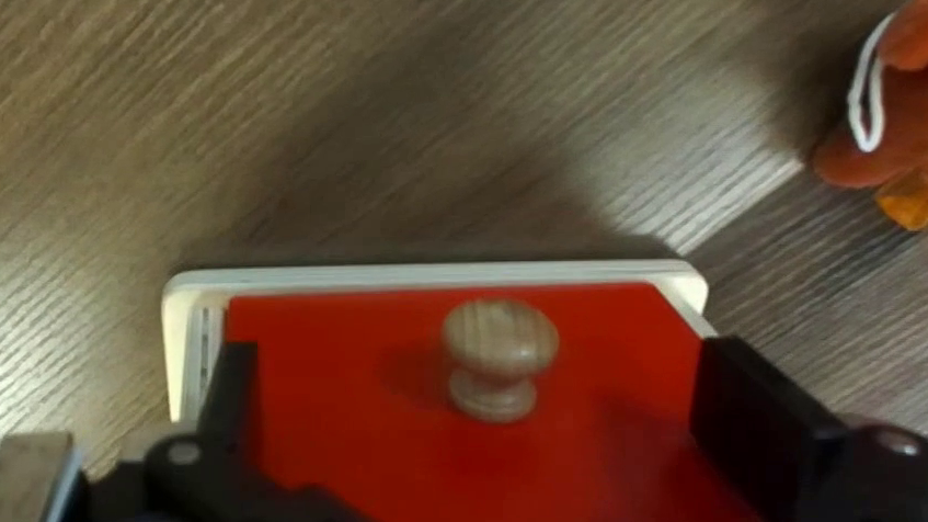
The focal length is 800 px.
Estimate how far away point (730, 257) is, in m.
0.22
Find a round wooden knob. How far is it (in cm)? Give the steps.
Location: (499, 333)
Opposite edges: (500, 298), (500, 421)
Span in the image = 421 - 298 = 123 px
Real span ≈ 2.5 cm
Depth = focal length * real span / span in the image = 800 * 2.5 / 123 = 16.3 cm
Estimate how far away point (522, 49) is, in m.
0.19
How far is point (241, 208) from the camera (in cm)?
20.4
